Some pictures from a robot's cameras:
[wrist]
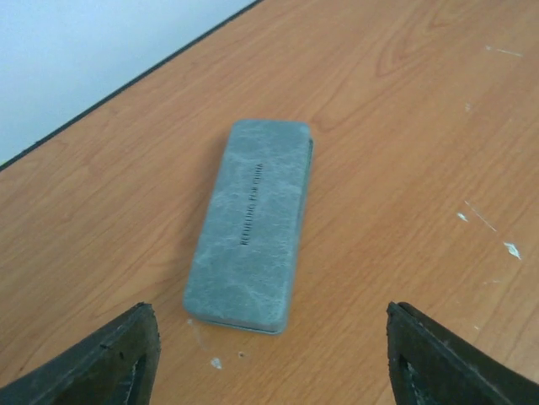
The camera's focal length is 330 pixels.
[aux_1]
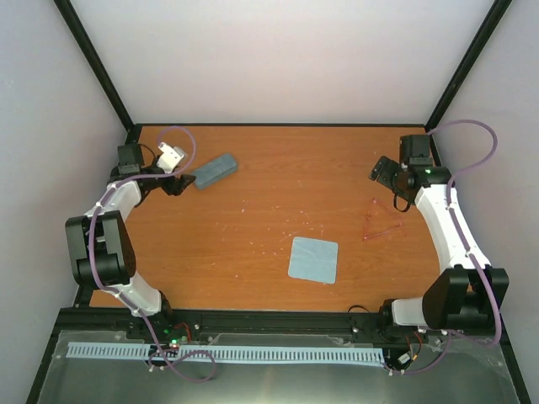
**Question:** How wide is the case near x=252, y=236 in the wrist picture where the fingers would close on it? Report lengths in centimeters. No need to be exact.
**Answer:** approximately 7 cm

